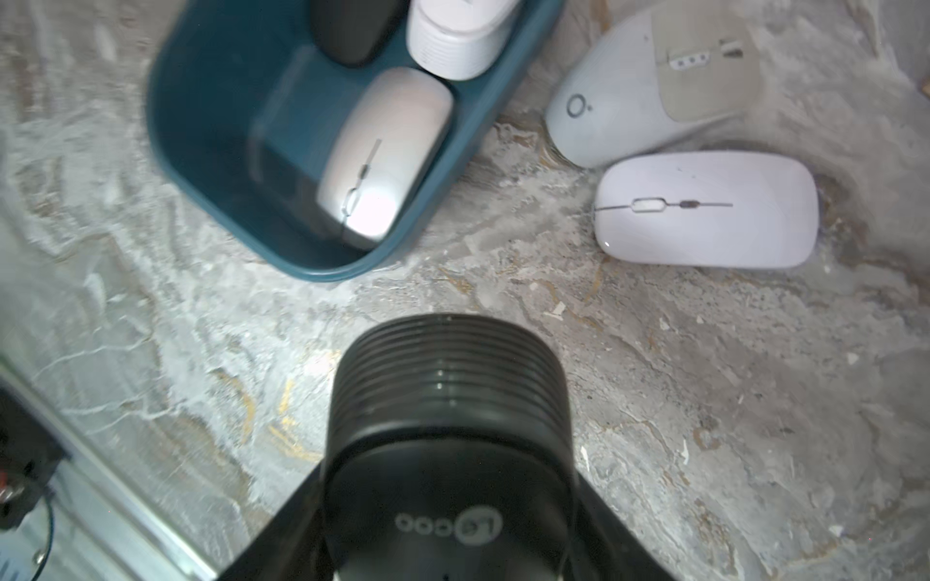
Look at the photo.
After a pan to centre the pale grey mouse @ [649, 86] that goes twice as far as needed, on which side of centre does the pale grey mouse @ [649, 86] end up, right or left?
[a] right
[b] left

[b]

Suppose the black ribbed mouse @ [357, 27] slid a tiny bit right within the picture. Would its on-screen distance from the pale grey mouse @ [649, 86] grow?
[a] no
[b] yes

[a]

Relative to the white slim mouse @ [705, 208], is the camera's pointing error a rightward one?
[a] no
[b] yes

[a]

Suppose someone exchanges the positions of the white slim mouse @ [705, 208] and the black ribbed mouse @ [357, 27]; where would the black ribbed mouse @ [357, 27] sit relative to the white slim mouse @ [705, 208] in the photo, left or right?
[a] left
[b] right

[b]

